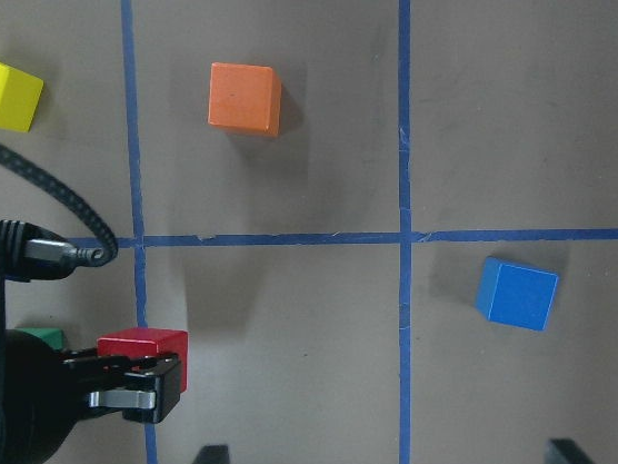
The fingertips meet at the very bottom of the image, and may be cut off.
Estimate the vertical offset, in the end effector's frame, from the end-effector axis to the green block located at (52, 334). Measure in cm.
Move 4.0cm down.
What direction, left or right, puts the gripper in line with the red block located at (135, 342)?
The answer is left.
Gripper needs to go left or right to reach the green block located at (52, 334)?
Left, I think.
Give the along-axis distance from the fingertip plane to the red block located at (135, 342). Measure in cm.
20.1cm from the fingertips.
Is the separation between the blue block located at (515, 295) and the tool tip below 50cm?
yes
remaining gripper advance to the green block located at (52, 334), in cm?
Around 31.5cm to go.
